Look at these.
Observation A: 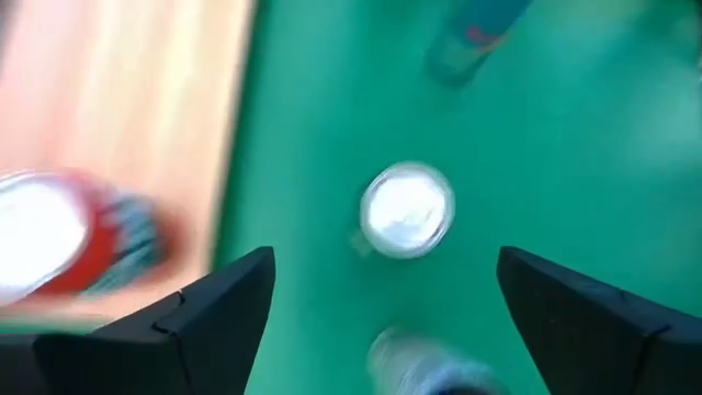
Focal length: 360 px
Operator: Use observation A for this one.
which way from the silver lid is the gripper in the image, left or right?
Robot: Right
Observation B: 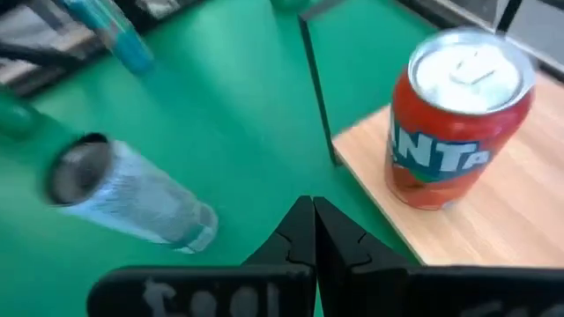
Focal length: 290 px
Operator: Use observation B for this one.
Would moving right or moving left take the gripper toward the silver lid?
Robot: Right
